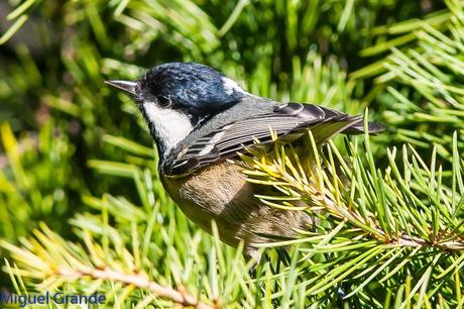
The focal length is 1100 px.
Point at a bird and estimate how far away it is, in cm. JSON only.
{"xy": [218, 141], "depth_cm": 32.8}
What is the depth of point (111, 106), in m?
0.373
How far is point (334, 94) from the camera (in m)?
0.333
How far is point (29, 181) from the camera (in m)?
0.354
